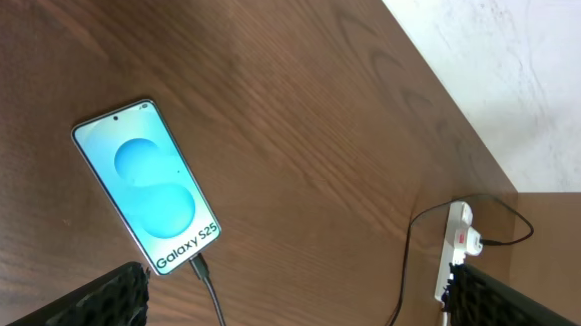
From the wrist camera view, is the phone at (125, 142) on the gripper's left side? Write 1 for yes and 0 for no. 1
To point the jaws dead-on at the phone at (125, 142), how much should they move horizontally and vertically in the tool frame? left by 5.5 in; down by 1.0 in
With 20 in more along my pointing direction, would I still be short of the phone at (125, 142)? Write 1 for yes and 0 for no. 0
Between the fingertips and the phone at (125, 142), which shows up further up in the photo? the phone at (125, 142)
